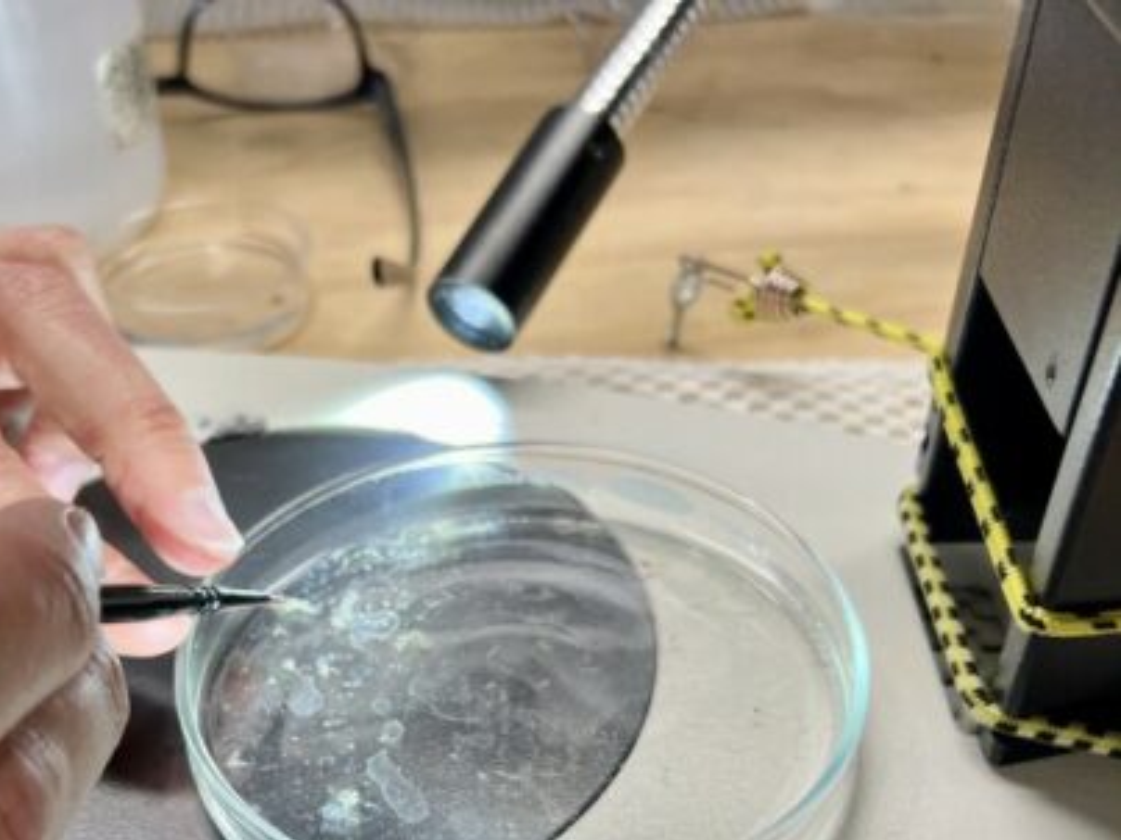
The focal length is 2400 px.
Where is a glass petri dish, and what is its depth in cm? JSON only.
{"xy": [527, 696], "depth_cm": 36.5}
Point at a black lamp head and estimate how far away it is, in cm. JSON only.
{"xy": [527, 229], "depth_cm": 41.2}
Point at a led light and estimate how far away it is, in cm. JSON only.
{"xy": [474, 315], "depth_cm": 42.5}
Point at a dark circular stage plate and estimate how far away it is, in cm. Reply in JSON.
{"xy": [148, 771], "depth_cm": 35.3}
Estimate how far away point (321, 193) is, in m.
0.531
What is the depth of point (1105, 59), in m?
0.309
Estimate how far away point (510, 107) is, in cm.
56.1
